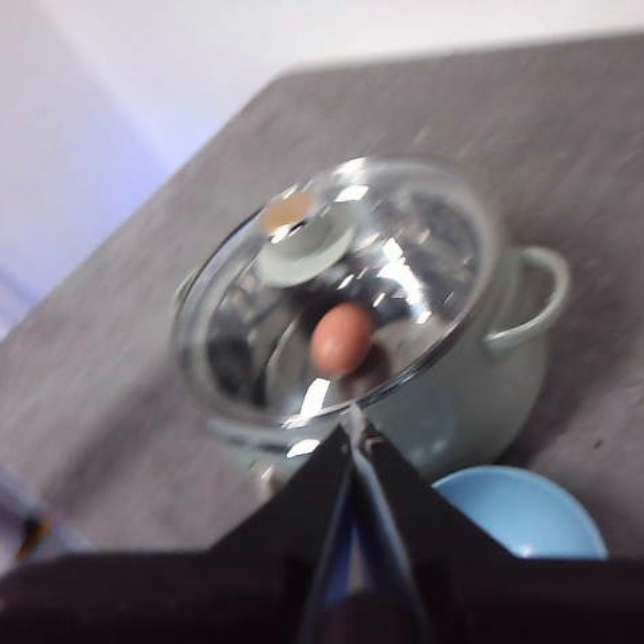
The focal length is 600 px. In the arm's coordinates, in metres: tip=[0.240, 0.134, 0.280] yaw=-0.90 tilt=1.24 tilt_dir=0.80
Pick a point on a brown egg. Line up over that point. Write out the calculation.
Brown egg: at (341, 336)
Where the gripper would land: below the image
Error right in the image ≈ -0.076 m
Error up in the image ≈ 0.234 m
Image right, in the arm's axes = (cos(yaw), sin(yaw)) = (cos(-0.90), sin(-0.90)) = (0.622, -0.783)
Image up, in the arm's axes = (-sin(yaw), cos(yaw)) = (0.783, 0.622)
Move = error right · image right + error up · image up = -0.076 · (0.622, -0.783) + 0.234 · (0.783, 0.622) = (0.136, 0.205) m
Goal = tip + move = (0.240, 0.134) + (0.136, 0.205) = (0.376, 0.339) m
Length of the move = √(0.136² + 0.205²) = 0.246 m
Lined up before moving (within 0.02 m)? 0.246 ≥ 0.02, so no
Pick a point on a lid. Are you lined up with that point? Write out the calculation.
Lid: at (392, 238)
Where the gripper would land: below the image
Error right in the image ≈ -0.030 m
Error up in the image ≈ 0.313 m
Image right, in the arm's axes = (cos(yaw), sin(yaw)) = (cos(-0.90), sin(-0.90)) = (0.622, -0.783)
Image up, in the arm's axes = (-sin(yaw), cos(yaw)) = (0.783, 0.622)
Move = error right · image right + error up · image up = -0.030 · (0.622, -0.783) + 0.313 · (0.783, 0.622) = (0.226, 0.218) m
Goal = tip + move = (0.240, 0.134) + (0.226, 0.218) = (0.466, 0.352) m
Length of the move = √(0.226² + 0.218²) = 0.314 m
Lined up (within 0.02 m)? 0.314 ≥ 0.02, so no
